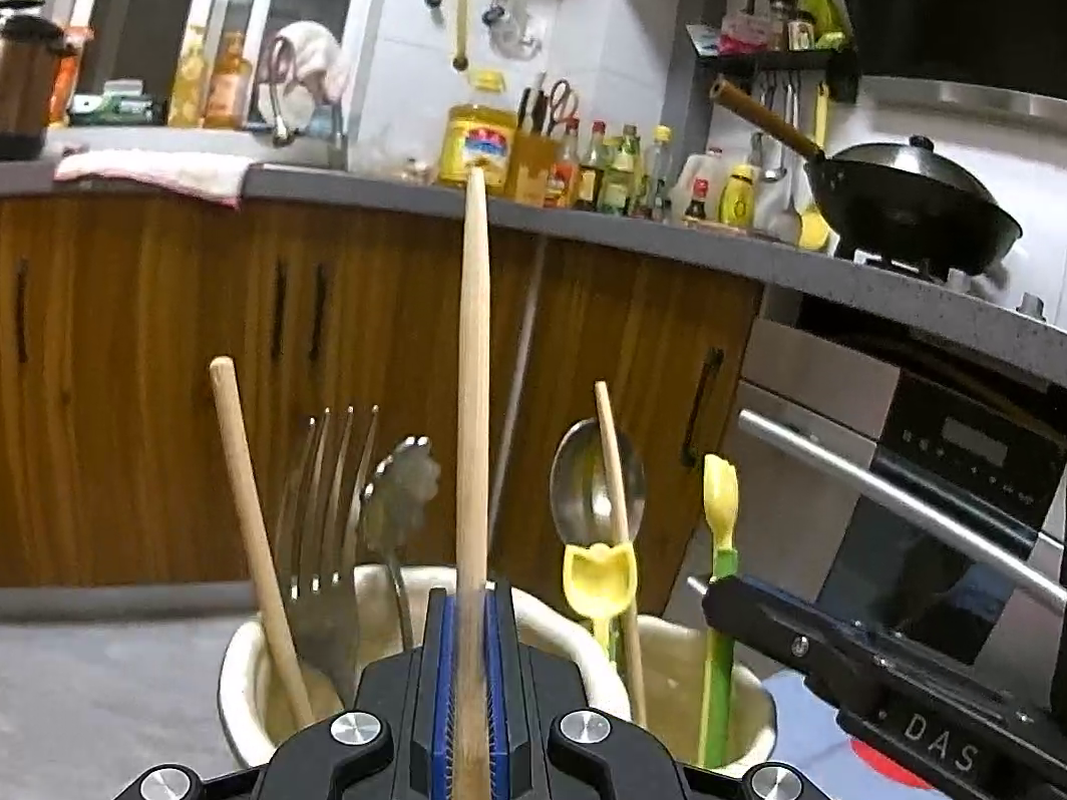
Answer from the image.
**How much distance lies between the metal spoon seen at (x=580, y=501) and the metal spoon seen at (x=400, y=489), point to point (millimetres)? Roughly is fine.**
84 mm

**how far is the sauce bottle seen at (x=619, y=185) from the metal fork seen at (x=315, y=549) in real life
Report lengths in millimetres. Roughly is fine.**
1340 mm

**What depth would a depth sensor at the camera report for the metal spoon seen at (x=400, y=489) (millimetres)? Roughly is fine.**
143 mm

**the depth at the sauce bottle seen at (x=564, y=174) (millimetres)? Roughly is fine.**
1245 mm

